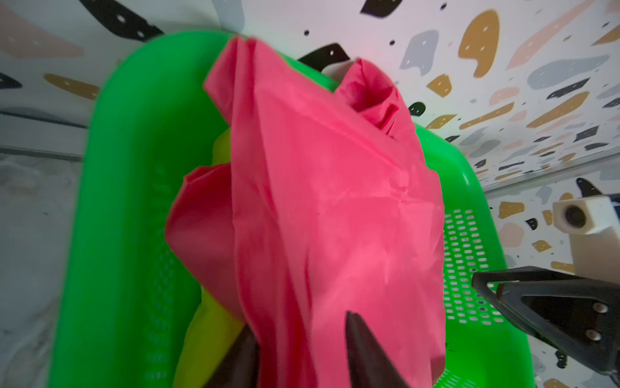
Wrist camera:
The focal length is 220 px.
forward gap from the fingertips along the gripper's axis to the cloth @ column 334, row 191: 3.3 cm
the cloth @ column 334, row 191 lateral side relative to the gripper: right
wrist frame vert delta from the gripper's centerline to the cloth @ column 334, row 191: 4.4 cm up
